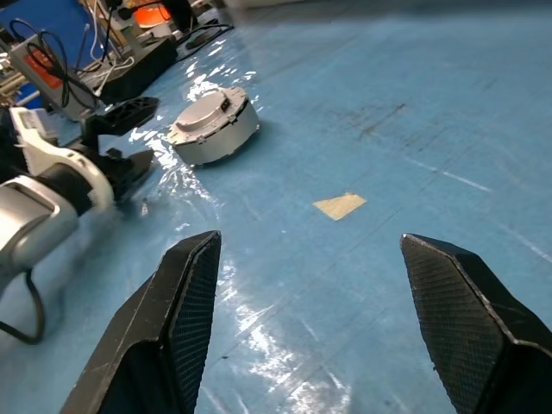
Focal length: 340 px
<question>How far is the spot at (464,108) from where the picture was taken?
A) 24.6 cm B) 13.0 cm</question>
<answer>A)</answer>
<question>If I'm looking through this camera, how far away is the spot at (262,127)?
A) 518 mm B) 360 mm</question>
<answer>B)</answer>
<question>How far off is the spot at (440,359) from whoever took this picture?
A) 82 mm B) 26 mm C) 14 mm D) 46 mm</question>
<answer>A)</answer>
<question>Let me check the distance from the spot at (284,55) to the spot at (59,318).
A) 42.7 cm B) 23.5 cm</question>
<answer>A)</answer>
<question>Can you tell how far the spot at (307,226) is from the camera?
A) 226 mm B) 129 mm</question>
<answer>A)</answer>
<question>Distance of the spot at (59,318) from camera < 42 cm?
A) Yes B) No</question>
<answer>A)</answer>
